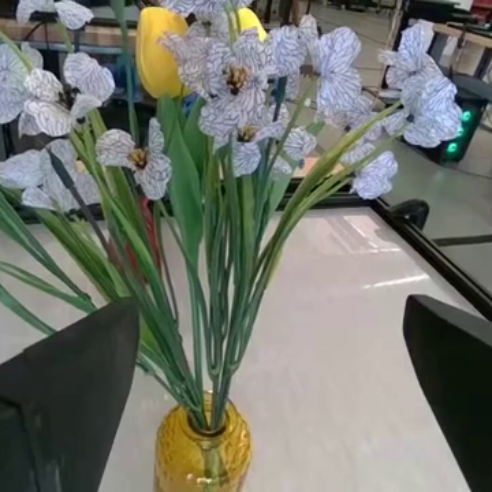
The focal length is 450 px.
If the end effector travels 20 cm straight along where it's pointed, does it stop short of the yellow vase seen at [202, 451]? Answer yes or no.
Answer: No
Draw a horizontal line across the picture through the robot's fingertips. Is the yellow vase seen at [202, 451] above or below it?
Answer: Below
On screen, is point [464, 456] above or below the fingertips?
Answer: Below
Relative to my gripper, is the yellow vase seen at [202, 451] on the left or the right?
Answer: left
